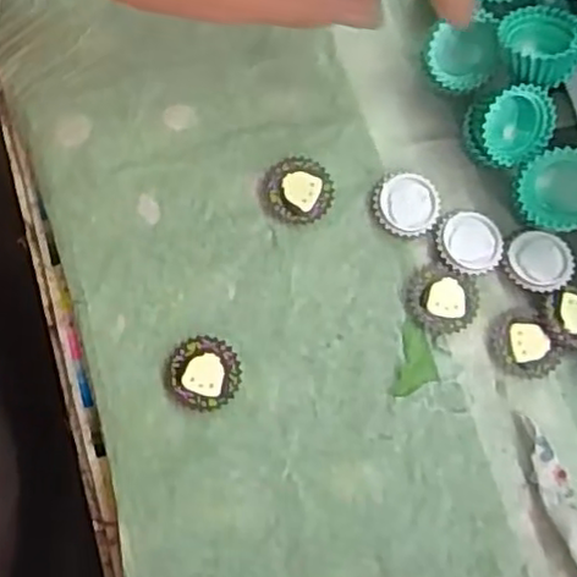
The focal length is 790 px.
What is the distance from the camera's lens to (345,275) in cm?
33.0

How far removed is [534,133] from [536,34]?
4.0cm

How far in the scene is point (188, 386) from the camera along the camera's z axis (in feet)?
1.012

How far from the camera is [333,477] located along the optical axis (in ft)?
1.037

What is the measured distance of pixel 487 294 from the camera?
0.336m

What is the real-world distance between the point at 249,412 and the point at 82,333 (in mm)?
74

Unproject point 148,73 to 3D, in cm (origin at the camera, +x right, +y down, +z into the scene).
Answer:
(-6.0, -9.2, 33.1)

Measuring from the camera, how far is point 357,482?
31.7cm

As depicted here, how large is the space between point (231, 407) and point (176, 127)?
119mm

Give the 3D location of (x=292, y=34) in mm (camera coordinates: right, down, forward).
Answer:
(2, -111, 341)

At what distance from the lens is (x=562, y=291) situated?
1.088ft

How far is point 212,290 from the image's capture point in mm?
322

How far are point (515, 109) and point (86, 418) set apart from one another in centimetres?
21.4

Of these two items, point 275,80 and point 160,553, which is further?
point 275,80

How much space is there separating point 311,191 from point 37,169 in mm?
115

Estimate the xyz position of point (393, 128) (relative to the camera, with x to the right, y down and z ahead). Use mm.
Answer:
(45, -69, 344)

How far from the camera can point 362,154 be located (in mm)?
338

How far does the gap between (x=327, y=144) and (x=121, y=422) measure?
0.469 feet

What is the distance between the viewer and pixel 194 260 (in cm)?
32.4
